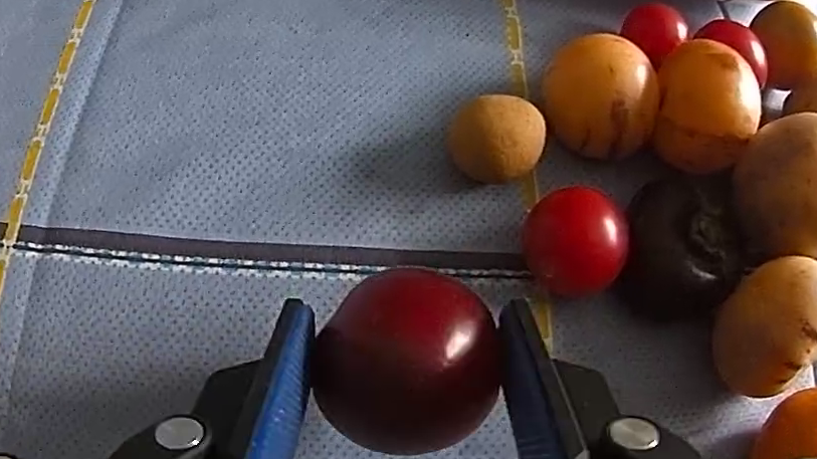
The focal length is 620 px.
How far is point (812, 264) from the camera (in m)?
0.14
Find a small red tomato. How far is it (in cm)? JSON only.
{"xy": [577, 240], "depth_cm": 15.6}
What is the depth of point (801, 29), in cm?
20.4
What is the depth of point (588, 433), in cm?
8.0
